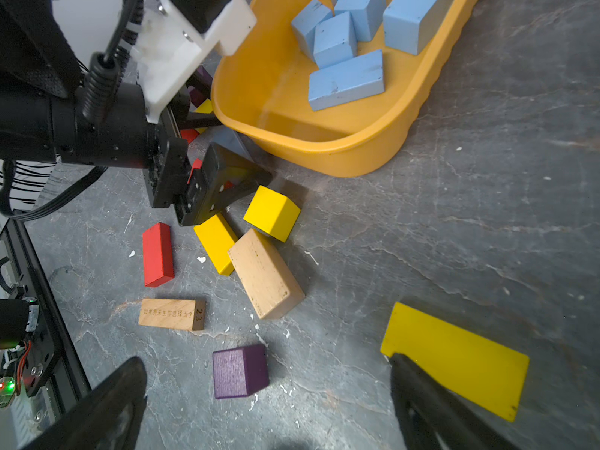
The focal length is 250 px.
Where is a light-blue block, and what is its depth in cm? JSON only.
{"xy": [350, 80], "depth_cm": 20.7}
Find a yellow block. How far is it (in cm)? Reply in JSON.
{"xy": [480, 369], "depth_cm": 12.7}
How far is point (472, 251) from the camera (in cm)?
15.3
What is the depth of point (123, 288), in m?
0.304
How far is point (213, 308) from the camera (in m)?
0.233
